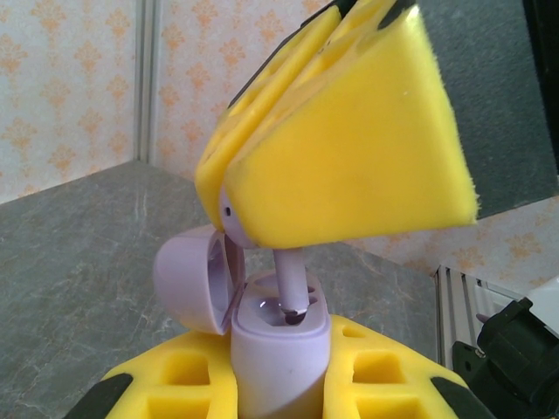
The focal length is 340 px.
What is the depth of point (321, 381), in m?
0.062
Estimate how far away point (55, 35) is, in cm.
57.3
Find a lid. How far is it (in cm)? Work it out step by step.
Location: (198, 268)
Edges: (180, 322), (215, 230)
Size in the image = √((215 − 180)² + (322 − 230)²) = 98 px
Real size ≈ 1.9 cm
Distance from the camera = focal length × real size ÷ size in the image = 340 × 1.9 ÷ 98 = 6.6 cm
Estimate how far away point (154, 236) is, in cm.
57.0
